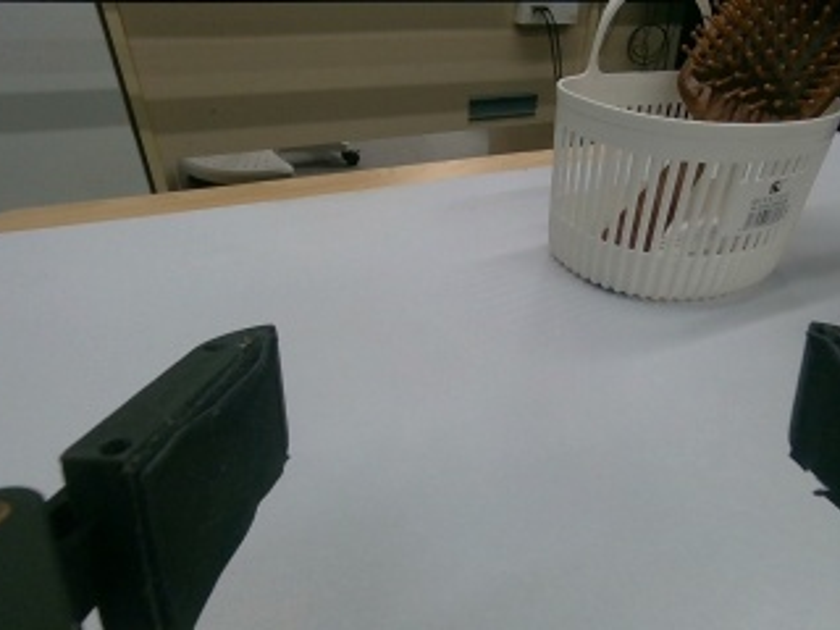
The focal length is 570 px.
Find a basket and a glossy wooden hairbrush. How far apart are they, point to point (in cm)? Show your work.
Basket: pixel (681, 190), depth ≈ 27.6 cm
Glossy wooden hairbrush: pixel (778, 53), depth ≈ 30.3 cm
Offset in the image plane ≈ 10.1 cm
Depth offset = 30.3 - 27.6 = 2.7 cm
Distance = √(offset in the image plane² + depth offset²) = √(10.1² + 2.7²) = 10.5 cm
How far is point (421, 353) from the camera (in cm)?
27.2
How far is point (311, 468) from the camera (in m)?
0.211
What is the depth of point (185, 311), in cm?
29.2
